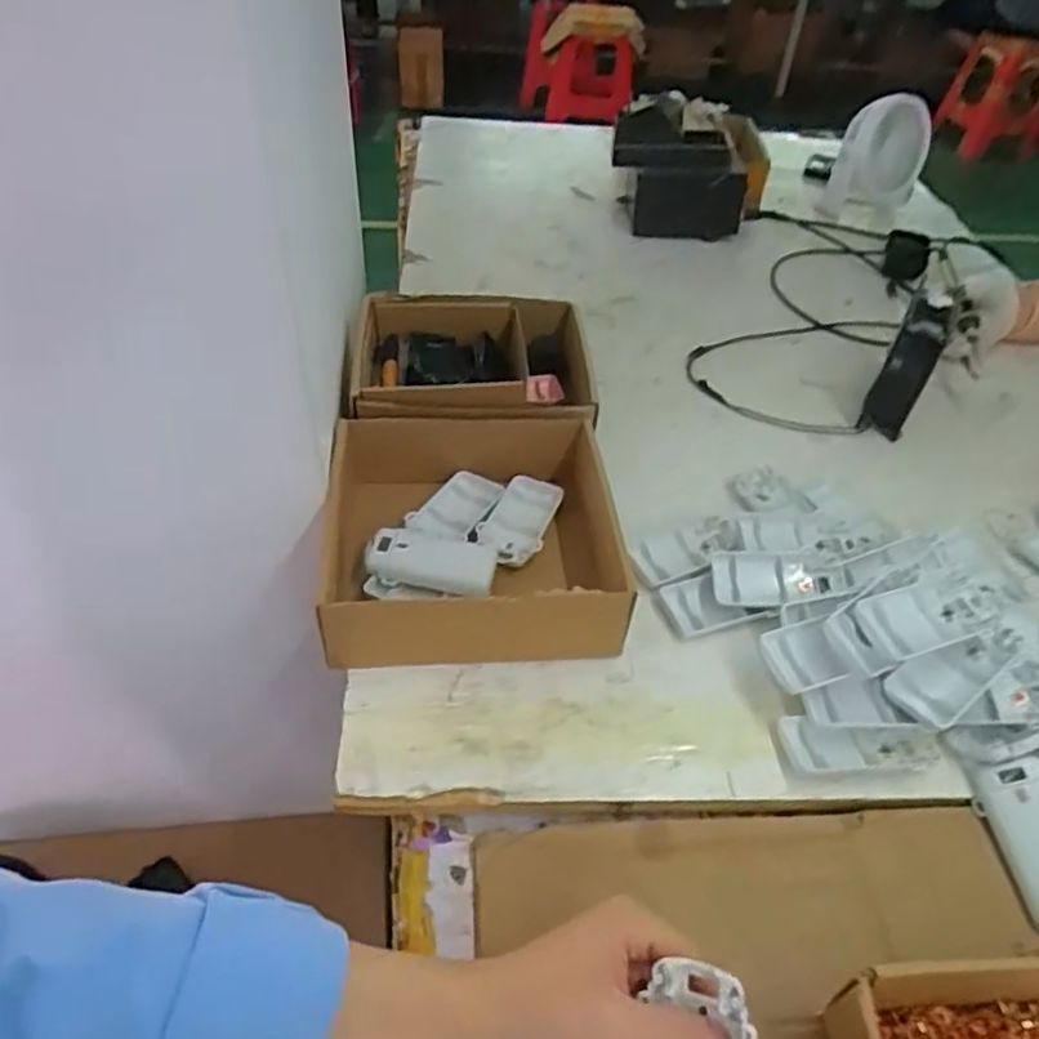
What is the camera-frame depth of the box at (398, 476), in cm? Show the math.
Edges: (319, 582), (636, 582)
Physical size across the view ≈ 23.2 cm
Size in pixels = 636 - 319 = 317 px
Focal length ≈ 780 px
Depth = focal length * physical size / size in pixels = 780 * 23.2 / 317 = 57.1 cm
